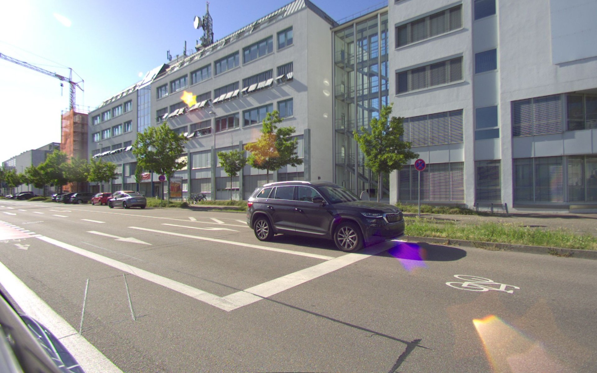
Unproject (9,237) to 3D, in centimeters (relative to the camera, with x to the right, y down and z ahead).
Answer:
(-958, 172, 1043)

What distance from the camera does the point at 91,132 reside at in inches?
2623

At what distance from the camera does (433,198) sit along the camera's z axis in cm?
2232

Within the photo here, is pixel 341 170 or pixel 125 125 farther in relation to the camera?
pixel 125 125

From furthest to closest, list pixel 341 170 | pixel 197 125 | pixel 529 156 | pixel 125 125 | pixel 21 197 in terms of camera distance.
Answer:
pixel 21 197
pixel 125 125
pixel 197 125
pixel 341 170
pixel 529 156

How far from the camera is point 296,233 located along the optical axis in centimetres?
801

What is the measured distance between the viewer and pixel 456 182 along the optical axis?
70.6 feet

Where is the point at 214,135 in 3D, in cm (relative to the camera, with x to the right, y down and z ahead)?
(-840, -520, 3289)

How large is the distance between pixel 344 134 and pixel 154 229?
2346 centimetres

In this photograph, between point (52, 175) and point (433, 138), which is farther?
point (52, 175)

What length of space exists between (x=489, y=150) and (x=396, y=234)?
16.9m

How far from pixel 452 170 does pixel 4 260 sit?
75.5 feet

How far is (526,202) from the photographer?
1889cm

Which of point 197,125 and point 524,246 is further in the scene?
point 197,125

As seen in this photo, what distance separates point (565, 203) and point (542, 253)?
50.0 ft

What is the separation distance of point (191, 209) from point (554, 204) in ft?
85.3

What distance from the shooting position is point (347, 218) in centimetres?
707

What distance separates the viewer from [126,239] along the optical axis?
975 cm

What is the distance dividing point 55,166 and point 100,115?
54.1 feet

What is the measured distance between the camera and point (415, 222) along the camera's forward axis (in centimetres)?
959

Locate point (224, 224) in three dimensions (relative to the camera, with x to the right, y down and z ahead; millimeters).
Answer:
(-3071, 1685, 13682)

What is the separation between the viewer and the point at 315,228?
7659mm

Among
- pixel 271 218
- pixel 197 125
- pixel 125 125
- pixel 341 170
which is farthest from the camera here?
pixel 125 125
